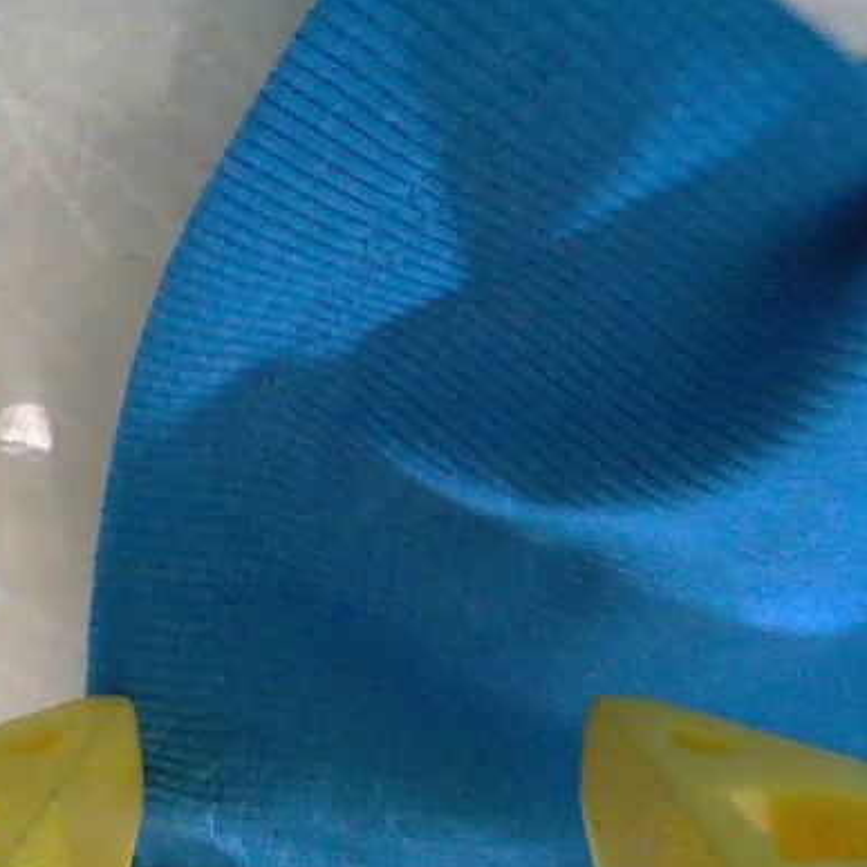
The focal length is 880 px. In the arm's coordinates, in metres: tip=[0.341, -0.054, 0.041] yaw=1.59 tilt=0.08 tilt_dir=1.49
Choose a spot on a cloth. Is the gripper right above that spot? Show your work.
Cloth: pixel (614, 341)
Where the gripper would land: (352, 654)
Gap right in the picture ≈ 0.028 m
Gap up in the picture ≈ 0.039 m
Picture right, in the arm's axes = (cos(yaw), sin(yaw)) = (cos(1.59), sin(1.59)) = (-0.019, 1.000)
Picture up, in the arm's axes = (-sin(yaw), cos(yaw)) = (-1.000, -0.019)
Move = gap right · picture right + gap up · picture up = 0.028 · (-0.019, 1.000) + 0.039 · (-1.000, -0.019) = (-0.040, 0.027) m
New position = tip + move = (0.341, -0.054) + (-0.040, 0.027) = (0.301, -0.027) m
Distance to move = √((-0.040)² + 0.027²) = 0.048 m
Lined up (within 0.02 m)? 0.048 ≥ 0.02, so no
